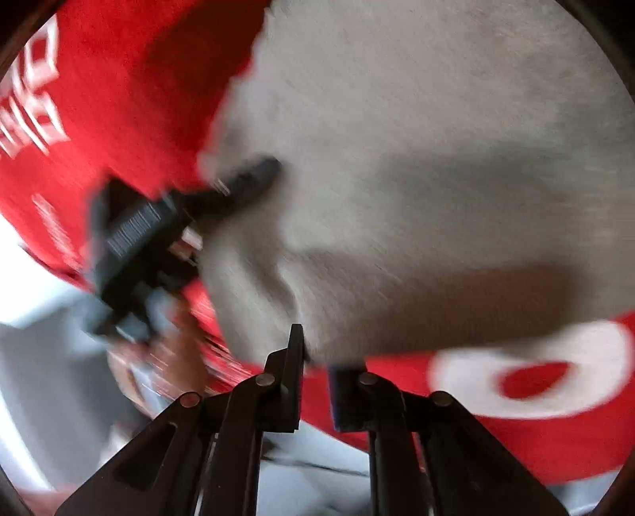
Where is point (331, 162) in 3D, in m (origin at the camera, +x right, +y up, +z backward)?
(0.009, 0.058, -0.120)

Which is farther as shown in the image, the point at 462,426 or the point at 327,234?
the point at 327,234

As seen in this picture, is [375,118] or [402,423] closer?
[402,423]

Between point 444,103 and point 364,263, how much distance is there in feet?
0.268

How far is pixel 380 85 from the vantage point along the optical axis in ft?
0.273

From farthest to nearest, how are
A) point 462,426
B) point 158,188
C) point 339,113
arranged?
point 158,188
point 339,113
point 462,426

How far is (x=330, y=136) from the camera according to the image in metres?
0.115

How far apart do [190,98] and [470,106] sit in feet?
0.898

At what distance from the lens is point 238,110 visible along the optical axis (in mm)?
186

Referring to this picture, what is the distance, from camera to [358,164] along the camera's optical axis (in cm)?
10.7

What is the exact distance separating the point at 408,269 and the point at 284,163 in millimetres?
107

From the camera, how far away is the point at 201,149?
0.283 metres

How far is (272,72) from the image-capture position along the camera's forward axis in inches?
5.30

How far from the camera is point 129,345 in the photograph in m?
0.135

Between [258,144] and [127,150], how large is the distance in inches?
8.61

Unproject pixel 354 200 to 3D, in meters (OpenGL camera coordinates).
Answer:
(0.020, 0.035, -0.116)

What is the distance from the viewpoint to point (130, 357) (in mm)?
127

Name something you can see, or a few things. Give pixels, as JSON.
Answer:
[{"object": "red cloth", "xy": [119, 99]}]
